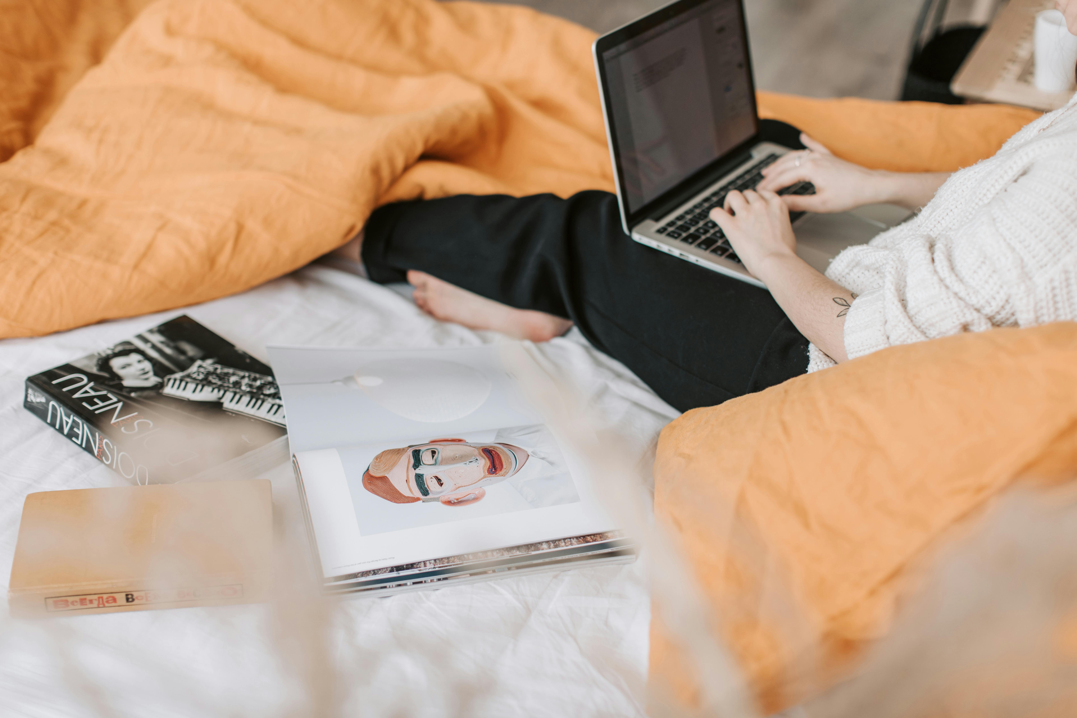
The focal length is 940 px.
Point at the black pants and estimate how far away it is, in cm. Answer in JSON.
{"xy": [596, 289], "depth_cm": 105.1}
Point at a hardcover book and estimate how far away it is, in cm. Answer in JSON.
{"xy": [433, 472], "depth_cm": 81.3}
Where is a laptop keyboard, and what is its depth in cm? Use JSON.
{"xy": [708, 228], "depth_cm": 106.8}
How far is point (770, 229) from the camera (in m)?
0.968
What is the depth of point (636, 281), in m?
1.021
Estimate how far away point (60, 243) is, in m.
1.027
